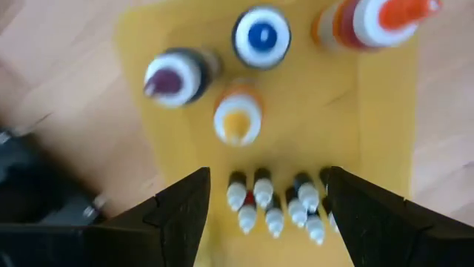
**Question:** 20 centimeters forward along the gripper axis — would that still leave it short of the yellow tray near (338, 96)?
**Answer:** Nope

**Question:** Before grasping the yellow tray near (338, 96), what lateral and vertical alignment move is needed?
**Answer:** The offset is 8.1 centimeters to the right and 1.4 centimeters up.

